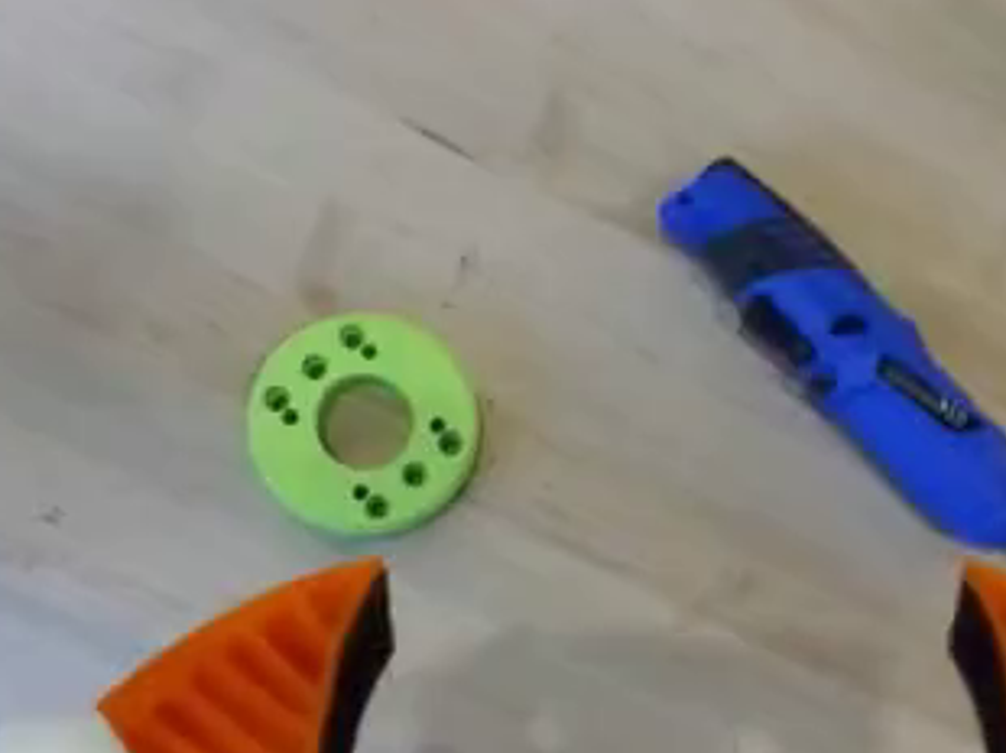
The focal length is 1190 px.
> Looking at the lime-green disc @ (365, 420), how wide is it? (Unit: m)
0.091 m
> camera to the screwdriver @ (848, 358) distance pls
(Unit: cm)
49.0 cm
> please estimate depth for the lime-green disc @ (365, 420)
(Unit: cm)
49.3 cm
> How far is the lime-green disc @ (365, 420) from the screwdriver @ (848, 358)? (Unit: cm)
20.2 cm
